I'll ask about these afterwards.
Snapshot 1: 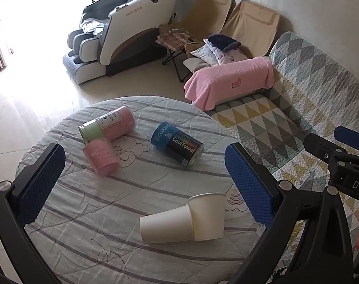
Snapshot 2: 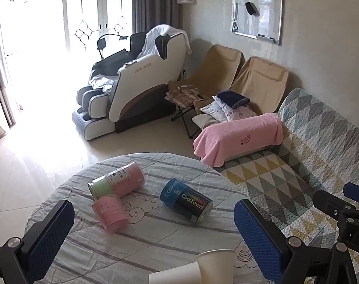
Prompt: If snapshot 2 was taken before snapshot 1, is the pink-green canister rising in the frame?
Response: yes

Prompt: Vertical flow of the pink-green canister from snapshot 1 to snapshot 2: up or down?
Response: down

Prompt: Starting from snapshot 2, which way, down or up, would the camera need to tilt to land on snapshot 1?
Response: down

